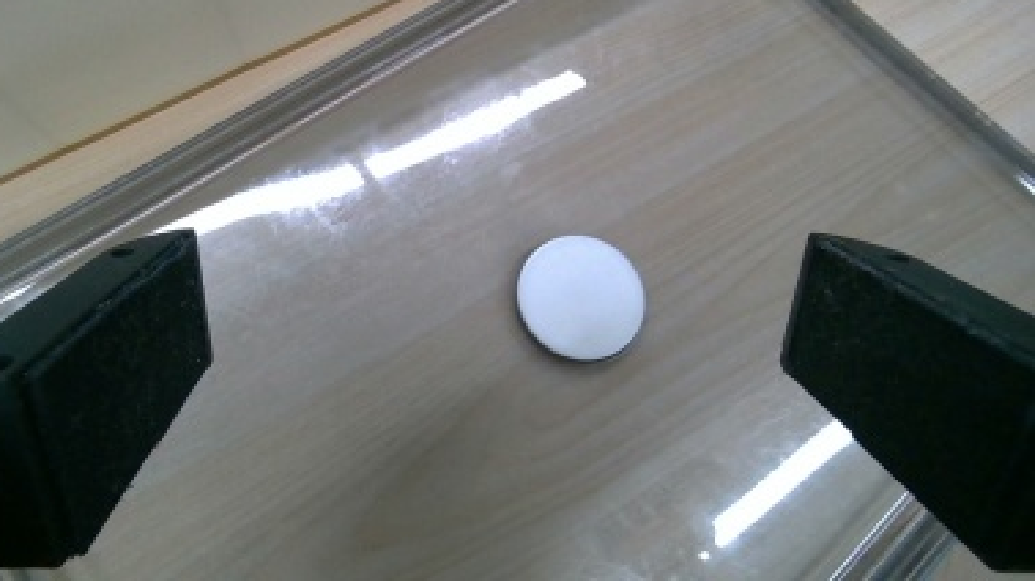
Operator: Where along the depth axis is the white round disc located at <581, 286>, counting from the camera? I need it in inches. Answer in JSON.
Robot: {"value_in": 6.5}
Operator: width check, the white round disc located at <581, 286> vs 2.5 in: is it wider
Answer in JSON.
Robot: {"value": false}
